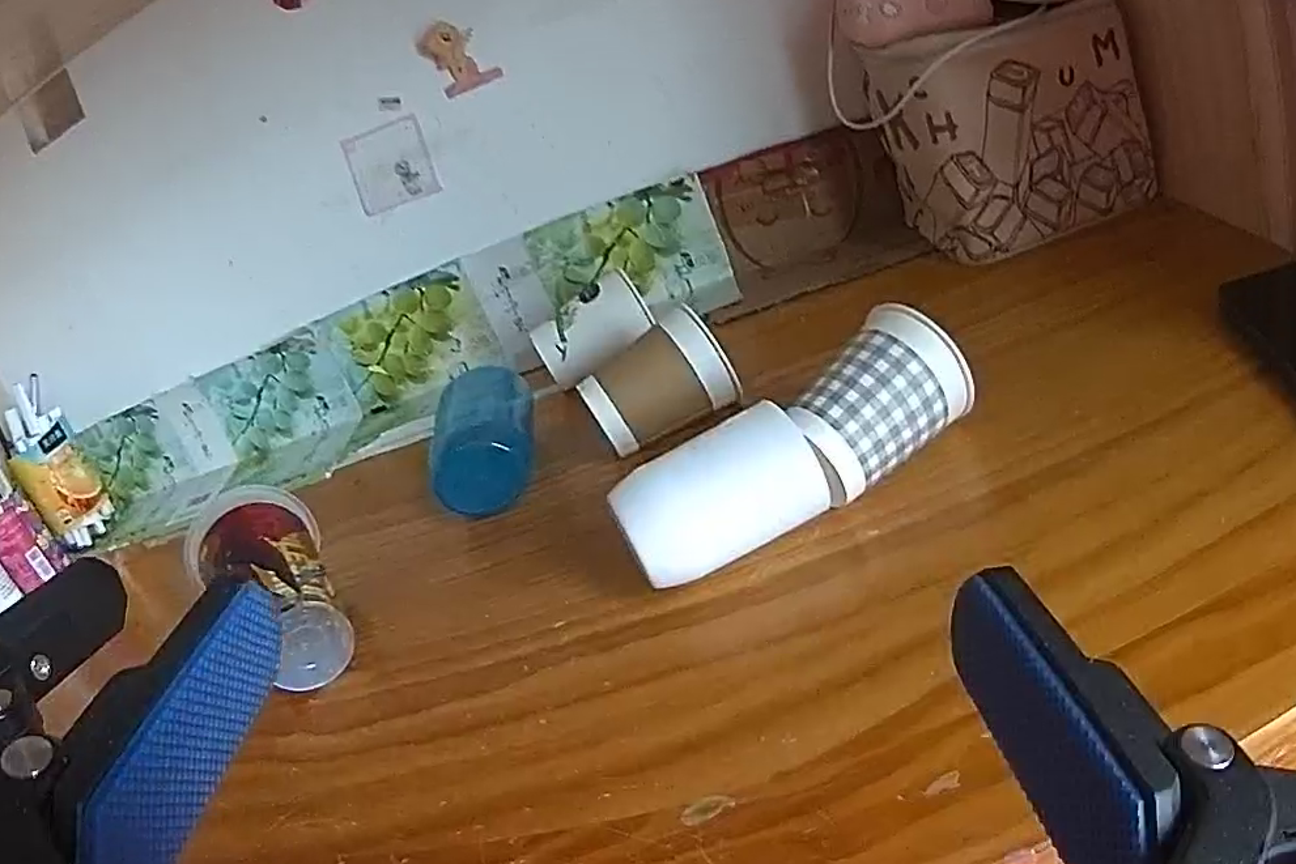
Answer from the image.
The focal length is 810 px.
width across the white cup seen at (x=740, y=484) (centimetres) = 5.6
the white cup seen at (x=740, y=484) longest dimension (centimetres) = 9.1
